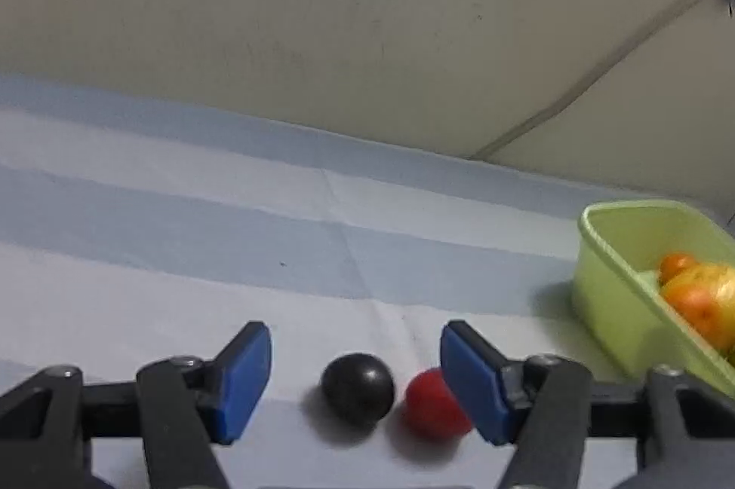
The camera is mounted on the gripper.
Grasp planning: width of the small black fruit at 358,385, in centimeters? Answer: about 2.8 cm
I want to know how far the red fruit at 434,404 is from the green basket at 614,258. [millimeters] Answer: about 131 mm
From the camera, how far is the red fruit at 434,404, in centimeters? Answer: about 19.3 cm
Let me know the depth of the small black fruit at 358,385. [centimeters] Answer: about 19.0 cm
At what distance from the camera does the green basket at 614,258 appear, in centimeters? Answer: about 26.3 cm
